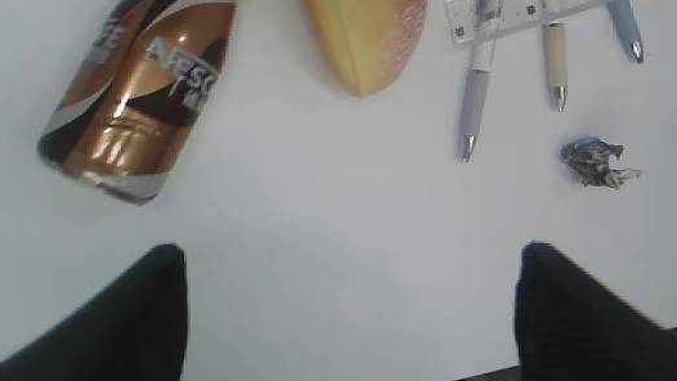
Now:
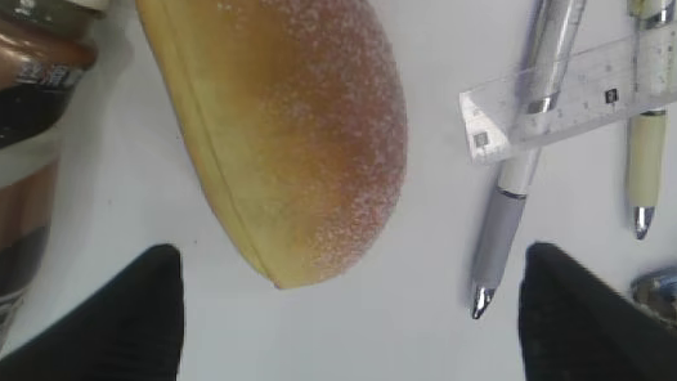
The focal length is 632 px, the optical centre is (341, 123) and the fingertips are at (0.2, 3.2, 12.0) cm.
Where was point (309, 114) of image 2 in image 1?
out of view
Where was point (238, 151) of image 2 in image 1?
out of view
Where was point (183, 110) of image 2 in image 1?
out of view
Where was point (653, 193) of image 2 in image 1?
[564, 76]
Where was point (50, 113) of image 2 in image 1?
out of view
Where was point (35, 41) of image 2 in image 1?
out of view
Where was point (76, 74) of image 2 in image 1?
out of view
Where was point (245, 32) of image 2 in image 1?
out of view
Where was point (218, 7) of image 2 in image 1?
out of view
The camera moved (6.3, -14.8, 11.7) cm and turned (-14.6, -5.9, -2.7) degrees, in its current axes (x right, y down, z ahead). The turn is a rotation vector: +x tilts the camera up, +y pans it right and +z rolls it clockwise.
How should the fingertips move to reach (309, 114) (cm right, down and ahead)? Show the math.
In image 1: out of view, so can't triangulate
Estimated depth ≈ 15.3 cm
Right of the camera = (x - centre x) * depth / focal length = (309 - 341) * 15.3 / 632 = -0.8 cm
Down from the camera = (y - centre y) * depth / focal length = (114 - 123) * 15.3 / 632 = -0.2 cm
From the fingertips = (right, down, depth) - fingertips = (-0.8, -0.2, 15.3) - (0.2, 3.2, 12.0) = (-1.0, -3.4, 3.3) cm
Is that point where the fingertips would close? no
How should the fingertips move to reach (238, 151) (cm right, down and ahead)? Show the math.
In image 1: out of view, so can't triangulate
Estimated depth ≈ 15.8 cm
Right of the camera = (x - centre x) * depth / focal length = (238 - 341) * 15.8 / 632 = -2.6 cm
Down from the camera = (y - centre y) * depth / focal length = (151 - 123) * 15.8 / 632 = 0.7 cm
From the fingertips = (right, down, depth) - fingertips = (-2.6, 0.7, 15.8) - (0.2, 3.2, 12.0) = (-2.8, -2.5, 3.8) cm
Is that point where the fingertips would close? no
